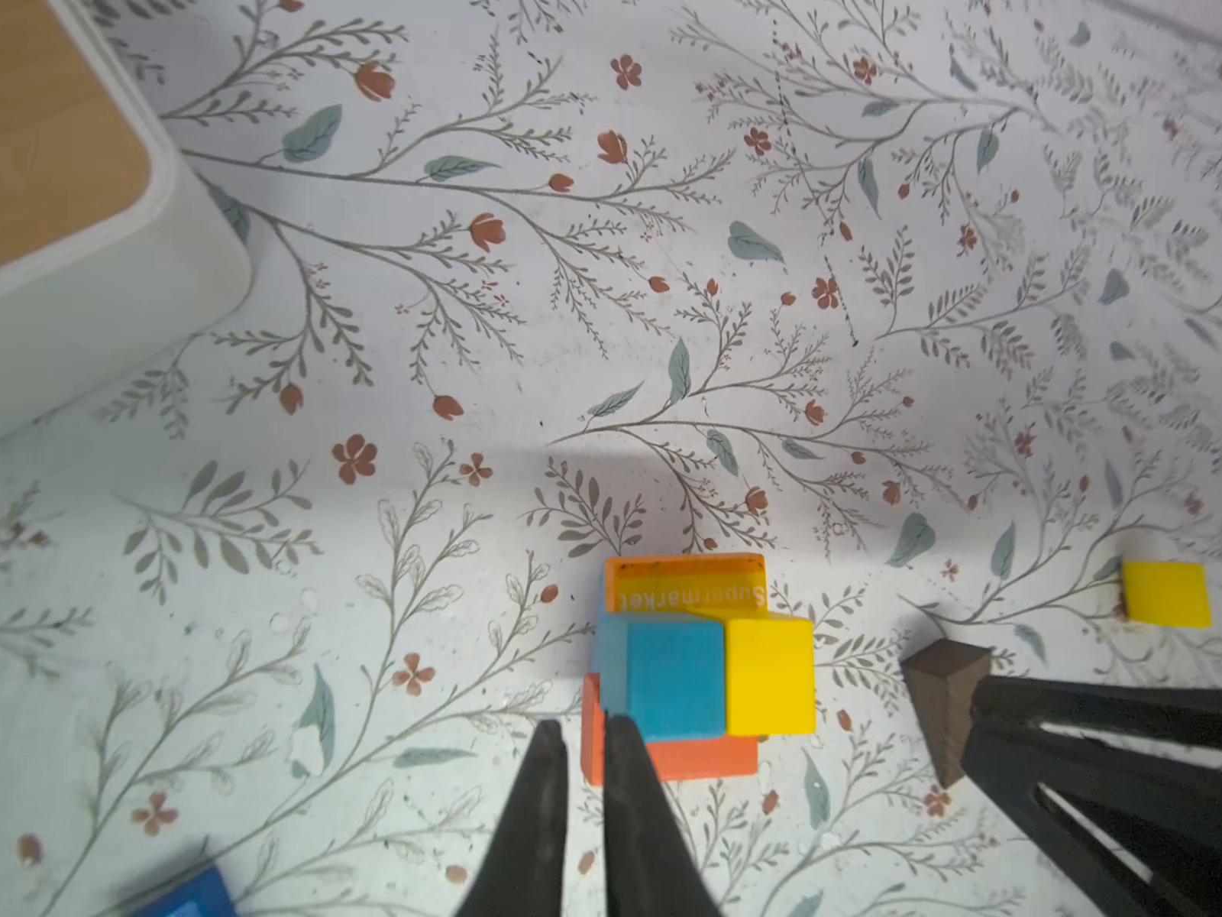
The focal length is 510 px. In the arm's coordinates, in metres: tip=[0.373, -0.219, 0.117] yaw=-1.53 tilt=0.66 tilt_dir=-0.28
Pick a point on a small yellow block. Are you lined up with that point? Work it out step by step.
Small yellow block: at (1165, 594)
Spot straight below the gripper: (517, 637)
Offset right in the picture ~ 0.341 m
Offset up in the picture ~ 0.006 m
Picture right, in the arm's axes = (cos(yaw), sin(yaw)) = (cos(-1.53), sin(-1.53)) = (0.041, -0.999)
Picture up, in the arm's axes = (-sin(yaw), cos(yaw)) = (0.999, 0.041)
Move = offset right * picture right + offset up * picture up = 0.341 * (0.041, -0.999) + 0.006 * (0.999, 0.041) = (0.020, -0.340) m
Target = tip + move = (0.373, -0.219) + (0.020, -0.340) = (0.393, -0.559) m
Distance to move = sqrt(0.020**2 + (-0.340)**2) = 0.341 m
Lined up (within 0.02 m)? 0.341 >= 0.02, so no
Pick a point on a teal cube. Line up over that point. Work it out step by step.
Teal cube: at (675, 678)
Spot straight below the gripper: (517, 637)
Offset right in the picture ~ 0.035 m
Offset up in the picture ~ 0.000 m
Picture right, in the arm's axes = (cos(yaw), sin(yaw)) = (cos(-1.53), sin(-1.53)) = (0.041, -0.999)
Picture up, in the arm's axes = (-sin(yaw), cos(yaw)) = (0.999, 0.041)
Move = offset right * picture right + offset up * picture up = 0.035 * (0.041, -0.999) + 0.000 * (0.999, 0.041) = (0.001, -0.035) m
Target = tip + move = (0.373, -0.219) + (0.001, -0.035) = (0.374, -0.254) m
Distance to move = sqrt(0.001**2 + (-0.035)**2) = 0.035 m
Lined up already (within 0.02 m)? 0.035 >= 0.02, so no
